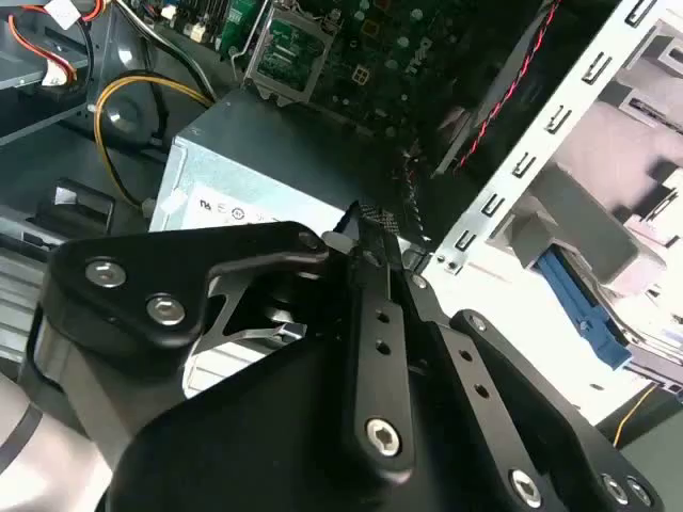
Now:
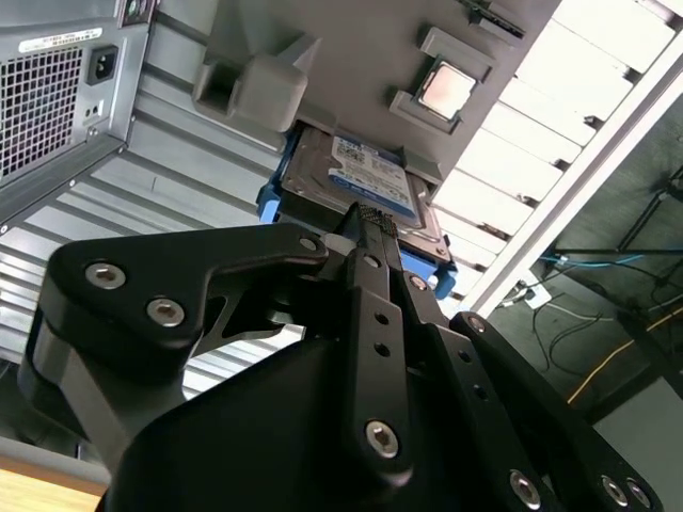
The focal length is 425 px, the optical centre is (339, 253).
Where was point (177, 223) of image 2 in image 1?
hidden
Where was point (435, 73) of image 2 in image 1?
[670, 202]
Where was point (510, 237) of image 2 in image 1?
out of view
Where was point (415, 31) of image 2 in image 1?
[655, 166]
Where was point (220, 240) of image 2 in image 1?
on the gripper
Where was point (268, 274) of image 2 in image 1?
on the gripper
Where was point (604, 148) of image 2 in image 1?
out of view
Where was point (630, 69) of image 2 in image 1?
out of view
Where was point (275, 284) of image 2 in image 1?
on the gripper
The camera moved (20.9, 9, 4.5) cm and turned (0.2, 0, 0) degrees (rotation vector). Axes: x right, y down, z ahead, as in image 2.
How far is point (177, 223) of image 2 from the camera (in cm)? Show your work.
Match in image 1: hidden, so can't triangulate
Depth ≈ 41.0 cm
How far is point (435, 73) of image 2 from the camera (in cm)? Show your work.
Match in image 1: (670, 202)
Lens distortion: small
Without the rotation = (670, 202) rotated by (-0.2, 0, 0) degrees = (670, 204)
Shift in x = 670 - 435 = 235 px
Pixels from centre = 670 - 339 = 331 px
Depth = (focal length × move right - pixels from centre × move ahead) / shift = (425 × 20.9 - 331 × 4.5) / 235 = (8882.5 - 1489.5) / 235 = 7393 / 235 = 31.5 cm
